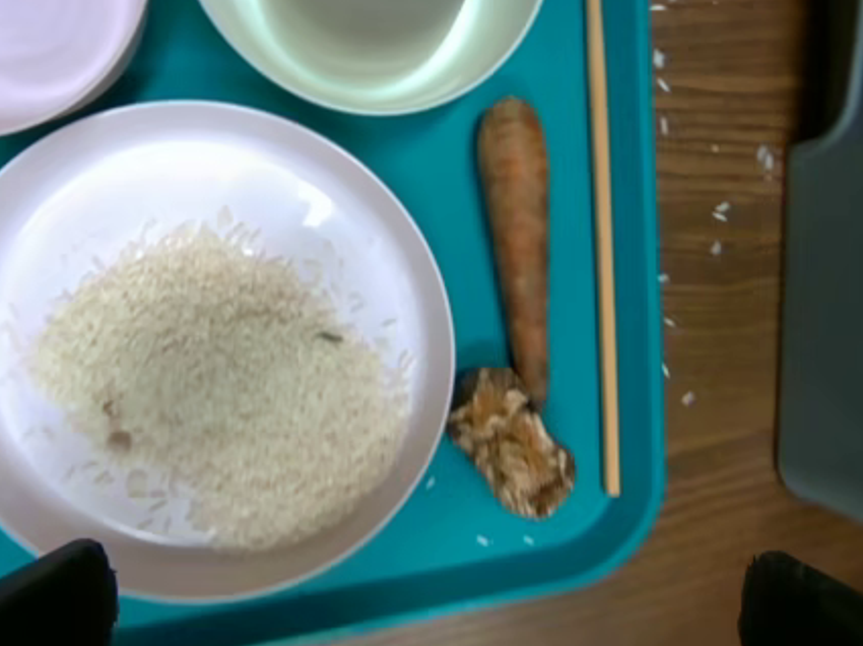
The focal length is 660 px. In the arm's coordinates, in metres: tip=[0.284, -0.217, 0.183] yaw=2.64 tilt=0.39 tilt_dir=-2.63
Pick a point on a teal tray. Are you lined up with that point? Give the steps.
Teal tray: pixel (425, 573)
Going straight down, the gripper lands at: (333, 372)
Offset right in the picture ≈ 0.040 m
Offset up in the picture ≈ -0.094 m
Picture right, in the arm's axes = (cos(yaw), sin(yaw)) = (cos(2.64), sin(2.64)) = (-0.877, 0.481)
Picture up, in the arm's axes = (-sin(yaw), cos(yaw)) = (-0.481, -0.877)
Move = offset right × picture right + offset up × picture up = 0.040 × (-0.877, 0.481) + (-0.094) × (-0.481, -0.877) = (0.010, 0.102) m
Goal = tip + move = (0.284, -0.217) + (0.010, 0.102) = (0.294, -0.115) m
Distance to move = √(0.010² + 0.102²) = 0.102 m
Lined up (within 0.02 m)? 0.102 ≥ 0.02, so no
